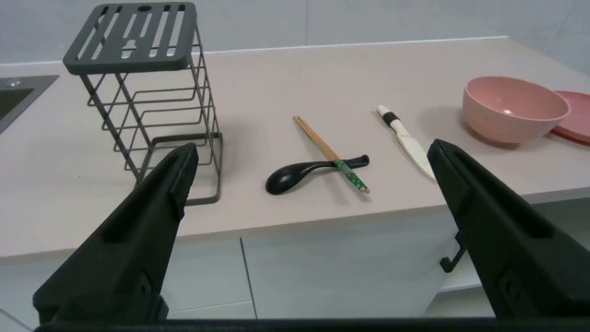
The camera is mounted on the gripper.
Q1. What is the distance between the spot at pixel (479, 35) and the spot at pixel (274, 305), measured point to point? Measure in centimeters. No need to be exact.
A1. 95 centimeters

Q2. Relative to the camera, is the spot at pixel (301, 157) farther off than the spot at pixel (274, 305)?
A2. no

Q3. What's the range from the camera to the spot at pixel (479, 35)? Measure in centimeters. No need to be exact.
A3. 90 centimeters

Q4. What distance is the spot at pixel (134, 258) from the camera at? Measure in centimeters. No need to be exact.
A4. 8 centimeters

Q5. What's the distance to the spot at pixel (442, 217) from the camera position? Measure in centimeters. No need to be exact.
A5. 45 centimeters

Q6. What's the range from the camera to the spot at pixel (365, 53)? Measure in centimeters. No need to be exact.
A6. 81 centimeters

